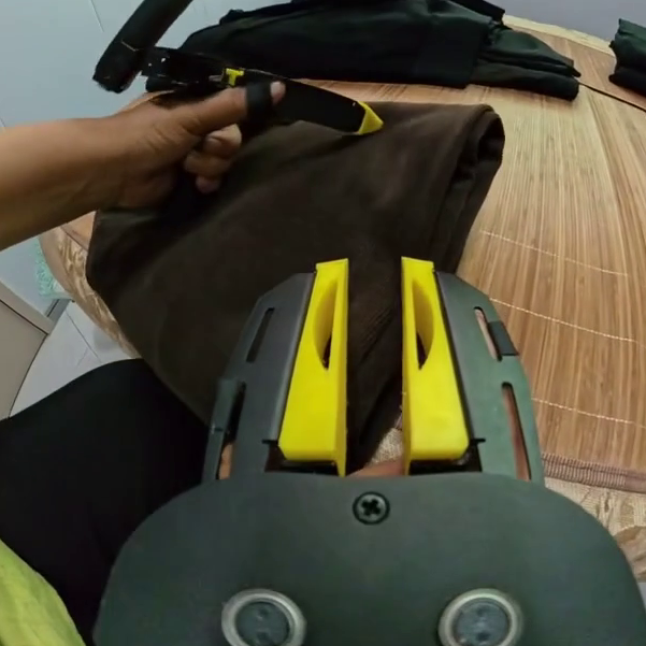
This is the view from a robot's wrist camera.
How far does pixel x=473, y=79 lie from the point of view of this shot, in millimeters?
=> Around 368 millimeters.
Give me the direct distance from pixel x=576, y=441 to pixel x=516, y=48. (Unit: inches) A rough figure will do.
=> Around 27 inches.
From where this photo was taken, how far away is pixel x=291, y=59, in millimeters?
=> Around 470 millimeters.
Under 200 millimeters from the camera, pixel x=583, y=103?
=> No.
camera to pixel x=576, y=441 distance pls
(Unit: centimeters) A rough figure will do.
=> Around 15 centimeters.
